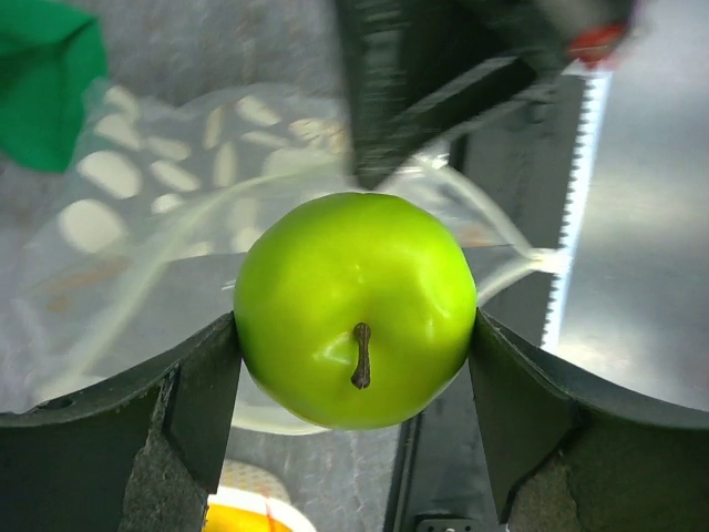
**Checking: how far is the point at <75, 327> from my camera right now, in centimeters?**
Roughly 34.3 cm

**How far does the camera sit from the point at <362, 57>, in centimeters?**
Roughly 11.4 cm

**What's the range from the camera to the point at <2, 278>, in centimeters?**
Roughly 32.7 cm

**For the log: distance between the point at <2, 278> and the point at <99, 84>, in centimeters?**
Roughly 16.5 cm

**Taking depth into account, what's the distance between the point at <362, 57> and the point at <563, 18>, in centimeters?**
Roughly 4.9 cm

